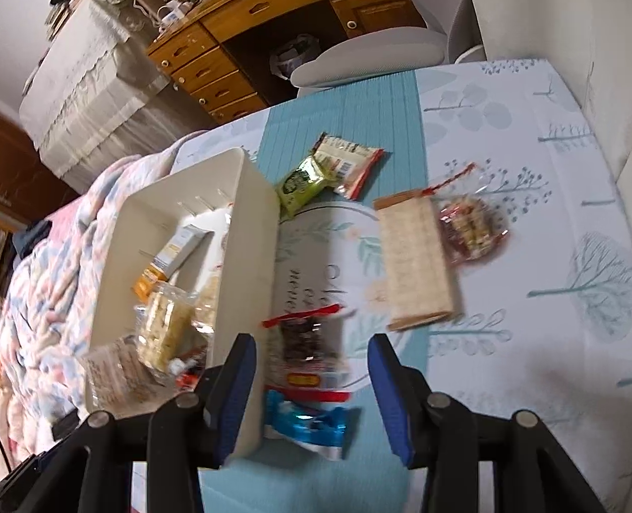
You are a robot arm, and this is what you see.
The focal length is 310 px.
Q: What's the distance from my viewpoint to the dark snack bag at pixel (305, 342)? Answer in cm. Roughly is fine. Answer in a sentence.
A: Seen from the camera, the dark snack bag at pixel (305, 342) lies at a depth of 27 centimeters.
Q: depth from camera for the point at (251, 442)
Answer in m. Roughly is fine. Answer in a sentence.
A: The z-distance from the camera to the point at (251, 442) is 0.25 meters.
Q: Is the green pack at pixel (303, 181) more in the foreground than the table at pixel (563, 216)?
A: No
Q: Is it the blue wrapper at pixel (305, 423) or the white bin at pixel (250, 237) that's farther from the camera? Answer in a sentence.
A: Of the blue wrapper at pixel (305, 423) and the white bin at pixel (250, 237), the one farther from the camera is the white bin.
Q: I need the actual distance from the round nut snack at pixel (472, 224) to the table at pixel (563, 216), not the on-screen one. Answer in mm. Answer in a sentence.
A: Between the round nut snack at pixel (472, 224) and the table at pixel (563, 216), the distance is 105 millimeters.
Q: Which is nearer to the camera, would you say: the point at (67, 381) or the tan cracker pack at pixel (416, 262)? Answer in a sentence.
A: Of the two, the point at (67, 381) and the tan cracker pack at pixel (416, 262), the one nearest the camera is the tan cracker pack at pixel (416, 262).
